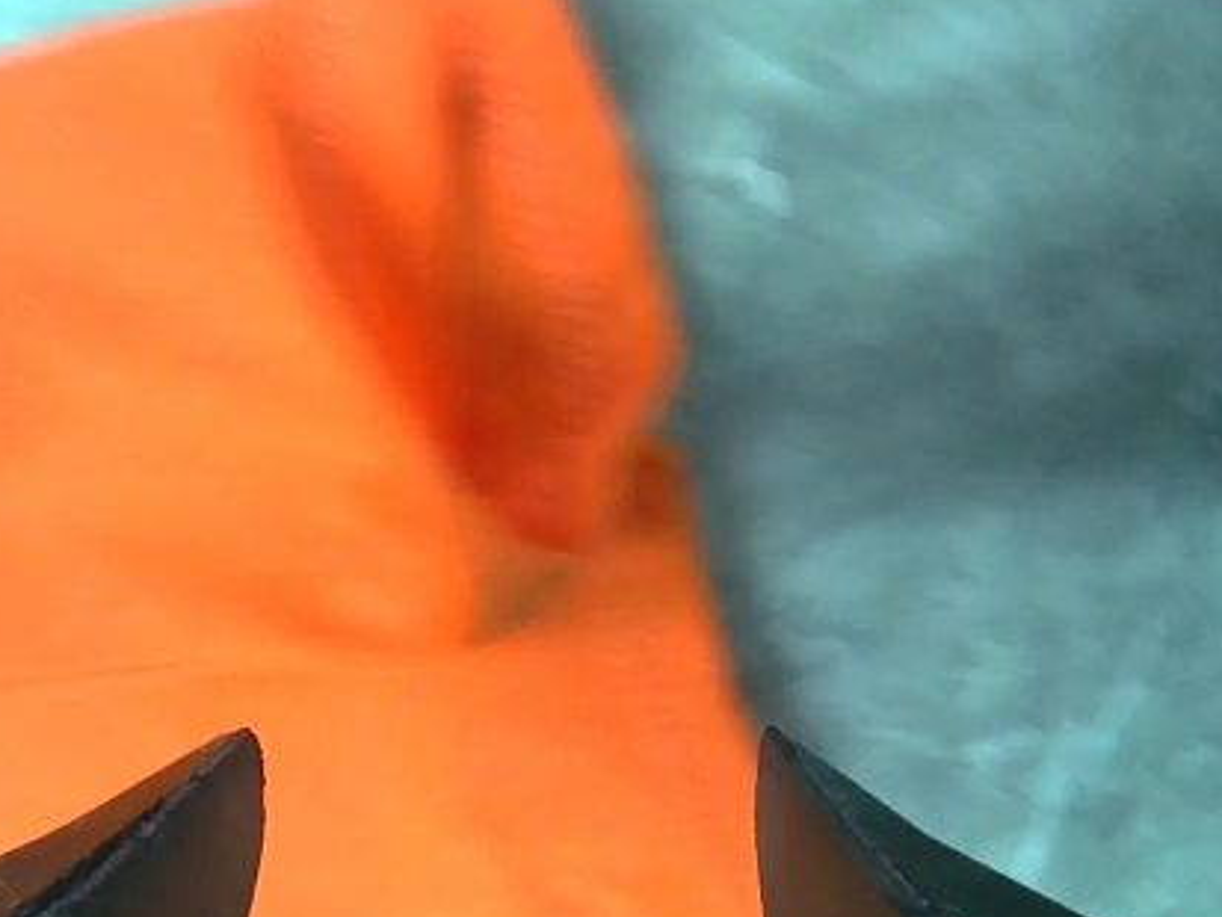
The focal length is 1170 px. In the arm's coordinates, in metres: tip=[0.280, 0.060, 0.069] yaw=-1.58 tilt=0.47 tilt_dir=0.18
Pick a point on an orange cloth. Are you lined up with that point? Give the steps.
Orange cloth: at (102, 400)
Spot straight below the gripper: (547, 589)
Gap right in the image ≈ -0.075 m
Gap up in the image ≈ 0.032 m
Image right, in the arm's axes = (cos(yaw), sin(yaw)) = (cos(-1.58), sin(-1.58)) = (-0.009, -1.000)
Image up, in the arm's axes = (-sin(yaw), cos(yaw)) = (1.000, -0.009)
Move = gap right · image right + gap up · image up = -0.075 · (-0.009, -1.000) + 0.032 · (1.000, -0.009) = (0.033, 0.075) m
New position = tip + move = (0.280, 0.060) + (0.033, 0.075) = (0.313, 0.135) m
Length of the move = √(0.033² + 0.075²) = 0.082 m
Lined up (within 0.02 m)? 0.082 ≥ 0.02, so no
